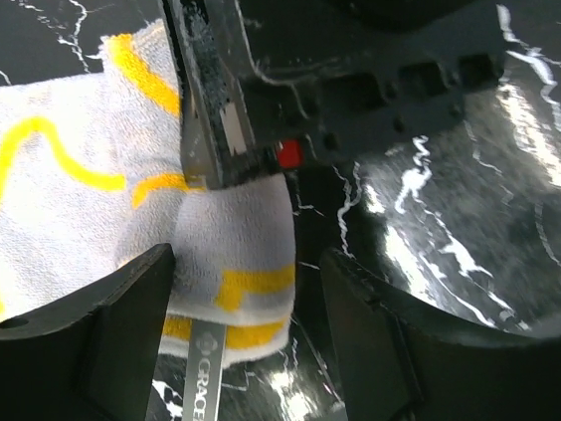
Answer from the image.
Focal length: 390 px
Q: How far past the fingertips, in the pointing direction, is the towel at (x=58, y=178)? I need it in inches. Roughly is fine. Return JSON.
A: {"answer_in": 2}
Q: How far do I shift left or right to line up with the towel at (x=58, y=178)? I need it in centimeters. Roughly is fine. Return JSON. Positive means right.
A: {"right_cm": -10}
